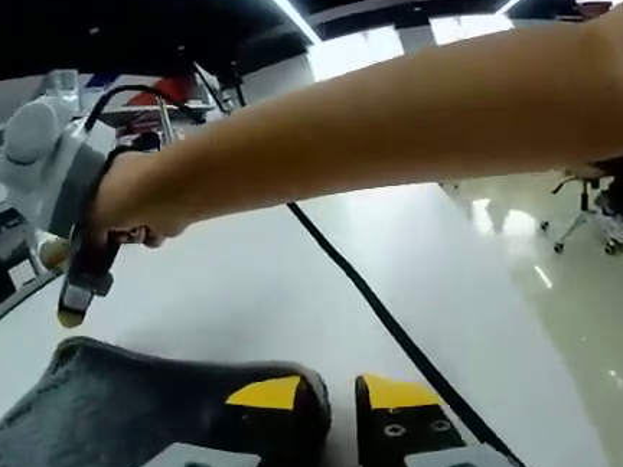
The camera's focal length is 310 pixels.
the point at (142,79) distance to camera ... 3.30 m.
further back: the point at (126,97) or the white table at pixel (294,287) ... The point at (126,97).
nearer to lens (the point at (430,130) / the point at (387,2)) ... The point at (430,130).
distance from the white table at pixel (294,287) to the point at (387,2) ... 4.93 m.
